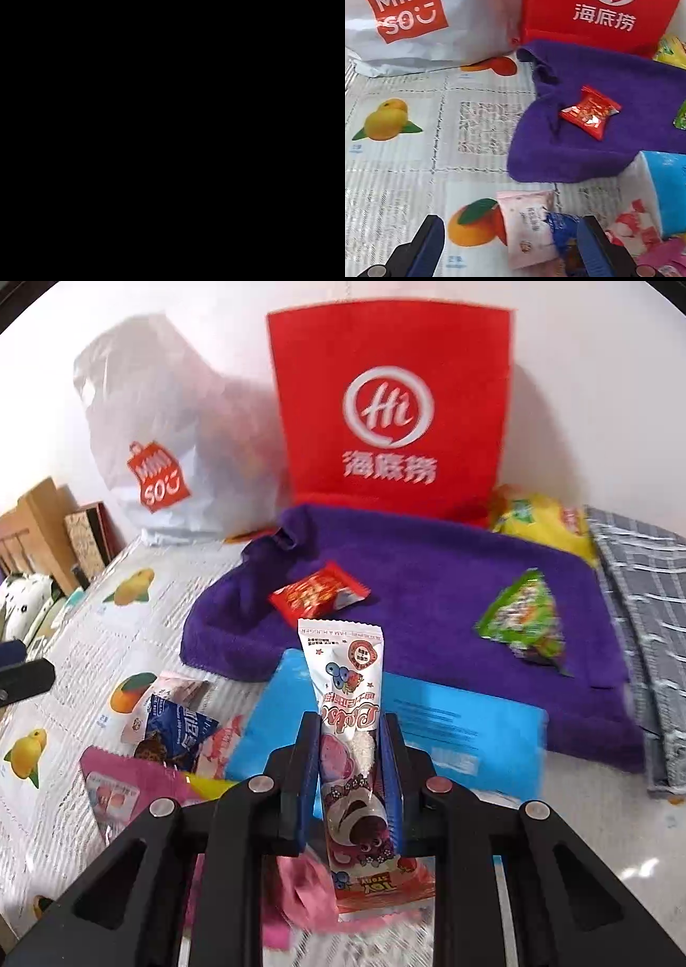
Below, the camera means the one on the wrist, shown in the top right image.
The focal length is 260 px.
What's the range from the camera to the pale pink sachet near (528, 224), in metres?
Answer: The depth is 0.209 metres.
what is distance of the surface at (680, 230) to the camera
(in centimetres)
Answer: About 17.7 centimetres.
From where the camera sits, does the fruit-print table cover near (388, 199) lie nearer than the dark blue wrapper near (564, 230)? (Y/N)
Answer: N
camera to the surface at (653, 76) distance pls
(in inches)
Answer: Depth: 15.5 inches.
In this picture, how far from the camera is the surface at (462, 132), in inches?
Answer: That's 11.3 inches.
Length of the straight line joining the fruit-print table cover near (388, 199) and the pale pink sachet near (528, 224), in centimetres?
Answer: Just about 13.7 centimetres.
